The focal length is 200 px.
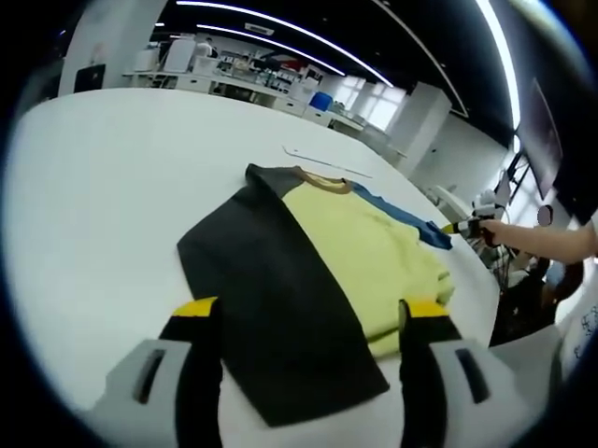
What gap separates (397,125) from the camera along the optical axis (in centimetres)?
398.1

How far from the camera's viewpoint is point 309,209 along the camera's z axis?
0.931ft

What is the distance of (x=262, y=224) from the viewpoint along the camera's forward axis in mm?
204

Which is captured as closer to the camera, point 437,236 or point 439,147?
point 437,236

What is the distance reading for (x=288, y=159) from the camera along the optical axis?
16.30 inches

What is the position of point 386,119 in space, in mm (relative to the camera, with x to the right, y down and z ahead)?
(2255, -2897, 4832)

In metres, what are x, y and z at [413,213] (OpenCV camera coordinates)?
(0.311, -0.019, 0.523)

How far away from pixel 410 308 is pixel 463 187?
5.298m

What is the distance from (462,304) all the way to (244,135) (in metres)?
0.602

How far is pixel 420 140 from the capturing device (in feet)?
12.206

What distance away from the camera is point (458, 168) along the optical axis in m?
3.797

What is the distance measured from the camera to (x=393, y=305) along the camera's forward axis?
183mm

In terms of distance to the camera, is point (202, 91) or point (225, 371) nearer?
point (225, 371)

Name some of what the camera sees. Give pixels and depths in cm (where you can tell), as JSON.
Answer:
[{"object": "wide white tabletop", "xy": [103, 205]}, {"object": "three-colour garment", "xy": [322, 271], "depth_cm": 16.7}]

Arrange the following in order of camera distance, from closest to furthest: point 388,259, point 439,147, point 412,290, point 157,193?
point 157,193 < point 412,290 < point 388,259 < point 439,147

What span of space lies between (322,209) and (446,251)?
1.257ft

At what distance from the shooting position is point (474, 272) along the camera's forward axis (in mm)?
428

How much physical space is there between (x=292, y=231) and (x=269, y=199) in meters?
0.058
